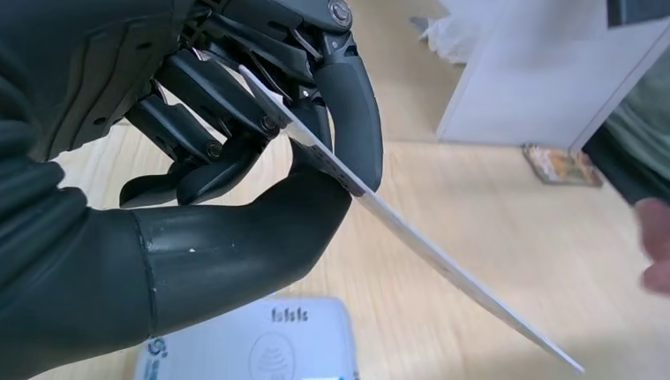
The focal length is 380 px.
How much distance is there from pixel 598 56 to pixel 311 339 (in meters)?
0.362

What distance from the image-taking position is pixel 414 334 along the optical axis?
25.5 cm

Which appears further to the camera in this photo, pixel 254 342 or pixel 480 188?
pixel 480 188

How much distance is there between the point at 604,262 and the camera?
0.333 metres

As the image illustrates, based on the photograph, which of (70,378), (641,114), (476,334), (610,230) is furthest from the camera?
(641,114)

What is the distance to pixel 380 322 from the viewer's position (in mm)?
256

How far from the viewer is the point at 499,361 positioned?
25.2 cm

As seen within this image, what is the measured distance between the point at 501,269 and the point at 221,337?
22.4 cm

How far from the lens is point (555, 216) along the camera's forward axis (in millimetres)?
365

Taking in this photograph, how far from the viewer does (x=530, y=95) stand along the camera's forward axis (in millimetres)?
381

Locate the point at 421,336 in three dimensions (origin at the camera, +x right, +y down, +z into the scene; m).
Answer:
(0.058, 0.099, 0.255)

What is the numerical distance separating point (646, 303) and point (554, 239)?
81 mm

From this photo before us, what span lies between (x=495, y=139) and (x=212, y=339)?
35.1 cm

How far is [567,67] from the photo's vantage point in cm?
36.3

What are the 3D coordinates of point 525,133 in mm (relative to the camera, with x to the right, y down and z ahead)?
(207, -61, 418)

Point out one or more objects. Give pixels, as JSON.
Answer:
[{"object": "thin white ID card", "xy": [426, 248]}]

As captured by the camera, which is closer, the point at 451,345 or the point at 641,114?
the point at 451,345

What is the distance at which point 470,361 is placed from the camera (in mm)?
249
